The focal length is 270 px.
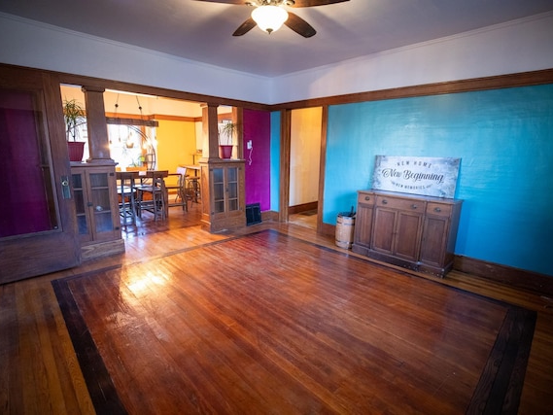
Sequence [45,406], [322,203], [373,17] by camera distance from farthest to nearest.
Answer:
1. [322,203]
2. [373,17]
3. [45,406]

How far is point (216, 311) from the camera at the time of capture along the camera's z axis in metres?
2.56

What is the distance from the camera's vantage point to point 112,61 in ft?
11.8

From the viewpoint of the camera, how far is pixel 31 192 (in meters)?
3.15

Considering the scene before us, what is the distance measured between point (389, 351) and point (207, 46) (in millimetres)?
4071

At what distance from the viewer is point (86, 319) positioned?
2.37 meters

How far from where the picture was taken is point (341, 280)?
3238mm

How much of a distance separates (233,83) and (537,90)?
13.9 ft

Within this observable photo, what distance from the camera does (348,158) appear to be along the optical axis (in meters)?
4.63

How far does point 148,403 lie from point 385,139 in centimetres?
413

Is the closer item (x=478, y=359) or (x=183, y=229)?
(x=478, y=359)

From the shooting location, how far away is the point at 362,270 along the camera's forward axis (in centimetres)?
352

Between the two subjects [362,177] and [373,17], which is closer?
[373,17]

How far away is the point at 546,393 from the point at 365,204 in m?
2.51

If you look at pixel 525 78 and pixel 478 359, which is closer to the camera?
pixel 478 359

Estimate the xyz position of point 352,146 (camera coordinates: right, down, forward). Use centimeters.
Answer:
(124, -101, 456)

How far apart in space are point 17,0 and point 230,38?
2077 millimetres

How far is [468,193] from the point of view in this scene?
11.5ft

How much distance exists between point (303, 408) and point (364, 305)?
4.35 ft

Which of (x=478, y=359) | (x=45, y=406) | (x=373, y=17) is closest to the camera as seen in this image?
(x=45, y=406)

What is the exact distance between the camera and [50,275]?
3.20 m

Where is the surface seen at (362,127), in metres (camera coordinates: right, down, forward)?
(1.35, -1.26, 4.41)

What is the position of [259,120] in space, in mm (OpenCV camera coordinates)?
(-349, -1810, 5684)
